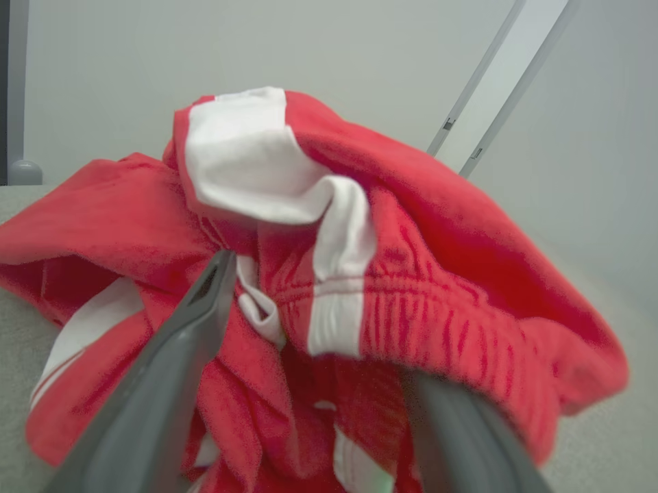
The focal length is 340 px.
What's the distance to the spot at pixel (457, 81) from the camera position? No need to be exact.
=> 96 cm
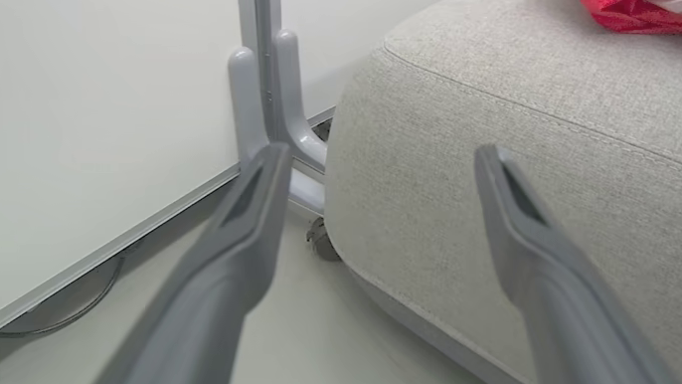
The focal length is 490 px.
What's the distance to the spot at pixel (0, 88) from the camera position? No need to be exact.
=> 41 cm
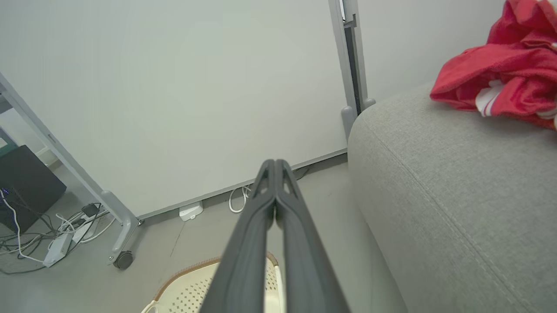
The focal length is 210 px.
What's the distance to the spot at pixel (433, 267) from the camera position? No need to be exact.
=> 22 cm
